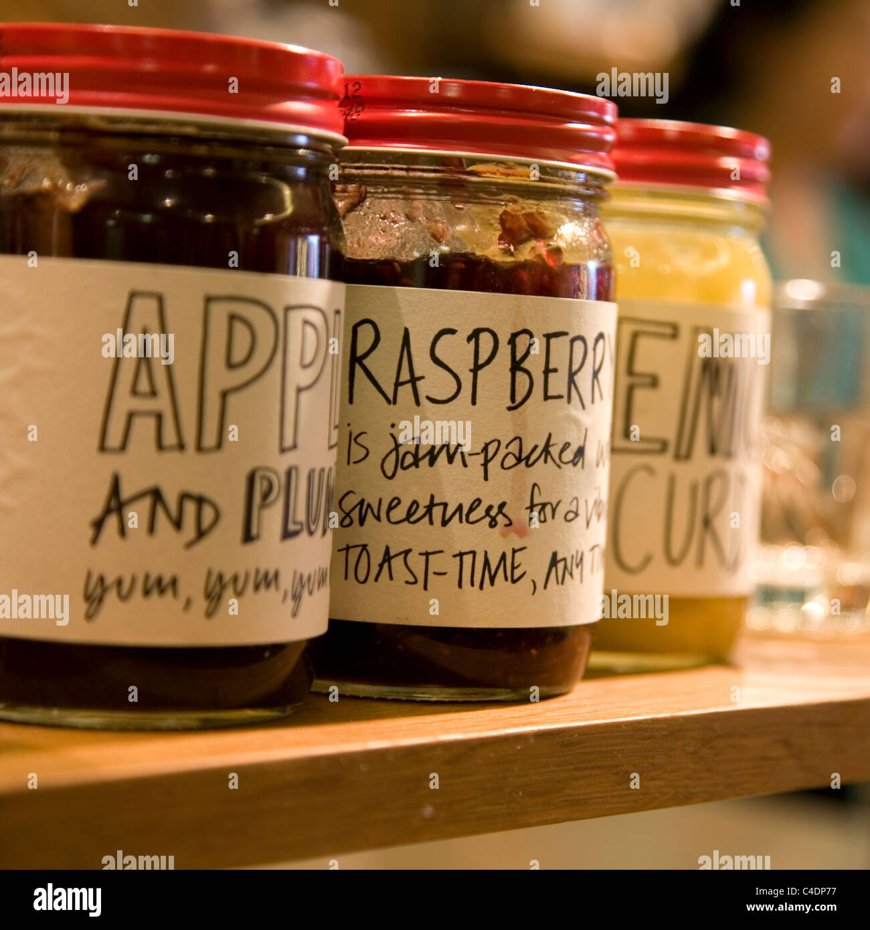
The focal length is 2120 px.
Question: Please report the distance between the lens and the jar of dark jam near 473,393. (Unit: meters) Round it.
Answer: I'd say 0.44m.

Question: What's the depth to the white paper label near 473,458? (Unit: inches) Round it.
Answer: Close to 17in.

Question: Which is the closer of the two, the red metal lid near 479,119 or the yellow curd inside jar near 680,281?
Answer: The red metal lid.

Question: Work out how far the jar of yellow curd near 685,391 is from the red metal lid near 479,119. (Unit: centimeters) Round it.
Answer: About 10cm, straight-line.

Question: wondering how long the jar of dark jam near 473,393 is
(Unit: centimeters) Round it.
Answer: I make the jar of dark jam near 473,393 about 13cm.

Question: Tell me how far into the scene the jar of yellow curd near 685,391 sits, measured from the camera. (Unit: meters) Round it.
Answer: 0.51m from the camera.

